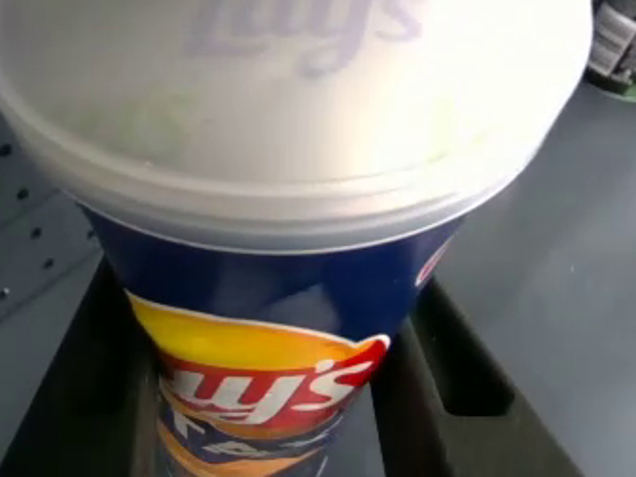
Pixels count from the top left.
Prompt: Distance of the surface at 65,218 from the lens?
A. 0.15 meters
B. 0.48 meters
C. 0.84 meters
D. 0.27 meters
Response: D. 0.27 meters

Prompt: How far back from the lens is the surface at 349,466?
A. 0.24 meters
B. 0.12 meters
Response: A. 0.24 meters

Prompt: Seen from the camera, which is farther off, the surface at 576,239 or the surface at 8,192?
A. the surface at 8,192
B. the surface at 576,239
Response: B. the surface at 576,239

